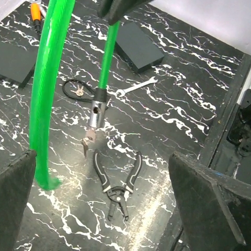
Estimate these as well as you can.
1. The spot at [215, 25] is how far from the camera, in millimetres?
About 800 millimeters
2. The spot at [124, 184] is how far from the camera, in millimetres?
About 535 millimeters
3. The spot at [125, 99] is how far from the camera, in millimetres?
About 633 millimeters
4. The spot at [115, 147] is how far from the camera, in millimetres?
About 569 millimeters
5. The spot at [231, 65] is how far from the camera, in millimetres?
About 764 millimeters
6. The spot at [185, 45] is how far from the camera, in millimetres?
About 763 millimeters
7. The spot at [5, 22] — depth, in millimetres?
About 667 millimeters
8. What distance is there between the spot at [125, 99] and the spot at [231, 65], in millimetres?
About 389 millimeters
